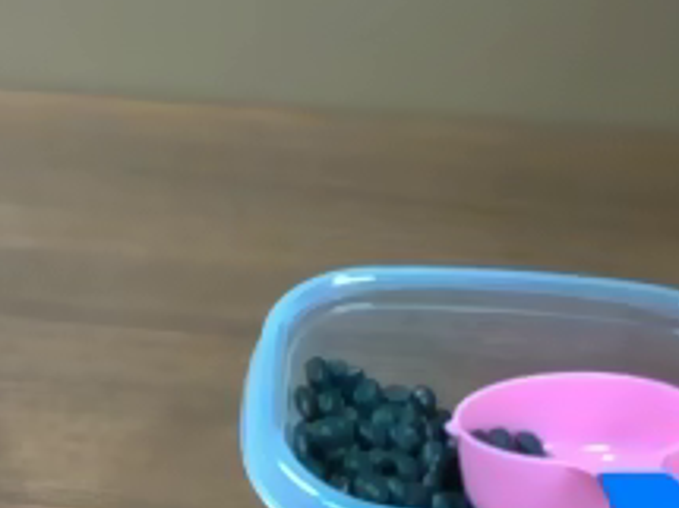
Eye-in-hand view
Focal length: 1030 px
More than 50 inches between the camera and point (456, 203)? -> No
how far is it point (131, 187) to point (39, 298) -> 4.2 inches
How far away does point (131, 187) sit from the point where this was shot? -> 20.9 inches
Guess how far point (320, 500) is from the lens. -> 10.1 inches
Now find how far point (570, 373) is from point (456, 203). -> 8.0 inches
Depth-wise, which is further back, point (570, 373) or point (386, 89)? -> Point (386, 89)
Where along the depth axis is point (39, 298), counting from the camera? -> 17.4 inches
